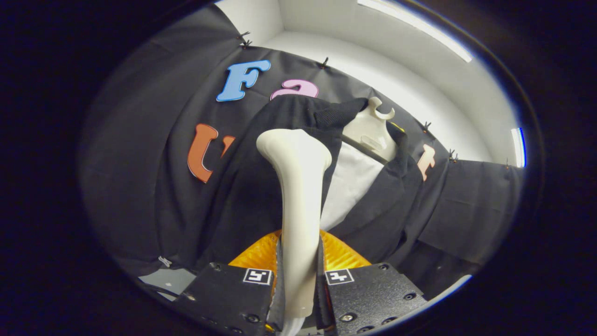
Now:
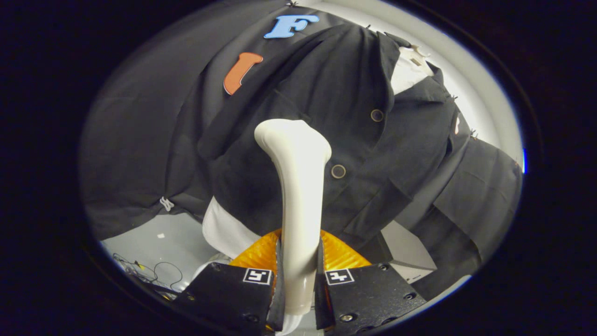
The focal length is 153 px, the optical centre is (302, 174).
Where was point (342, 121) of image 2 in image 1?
hidden
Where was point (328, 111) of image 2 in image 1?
hidden
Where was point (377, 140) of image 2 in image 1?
hidden
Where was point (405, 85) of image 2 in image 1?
[339, 212]
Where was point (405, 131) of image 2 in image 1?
hidden
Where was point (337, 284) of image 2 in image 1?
on the gripper
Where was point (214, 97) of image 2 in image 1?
[182, 177]
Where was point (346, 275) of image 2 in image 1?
on the gripper
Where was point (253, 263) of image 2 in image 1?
on the gripper
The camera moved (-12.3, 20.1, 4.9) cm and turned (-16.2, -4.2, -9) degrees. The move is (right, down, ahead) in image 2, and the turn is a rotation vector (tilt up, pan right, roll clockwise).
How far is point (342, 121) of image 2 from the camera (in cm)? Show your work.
Match in image 1: hidden, so can't triangulate
Depth by eye ≈ 21.4 cm
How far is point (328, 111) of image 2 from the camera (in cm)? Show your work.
Match in image 1: hidden, so can't triangulate
Depth by eye ≈ 21.0 cm
